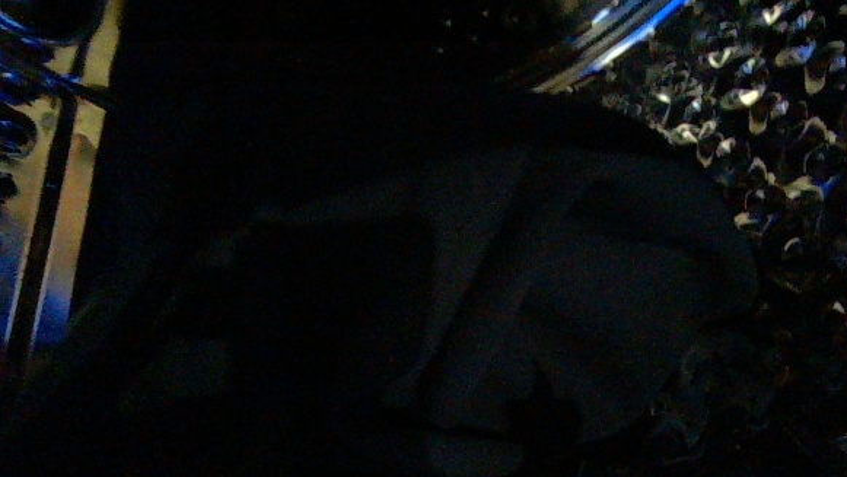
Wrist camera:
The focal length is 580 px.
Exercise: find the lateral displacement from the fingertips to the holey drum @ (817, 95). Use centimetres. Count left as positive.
-17
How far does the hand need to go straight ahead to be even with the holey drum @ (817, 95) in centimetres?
23
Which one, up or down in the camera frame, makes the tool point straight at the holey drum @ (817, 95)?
up
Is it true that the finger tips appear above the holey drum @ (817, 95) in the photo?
no
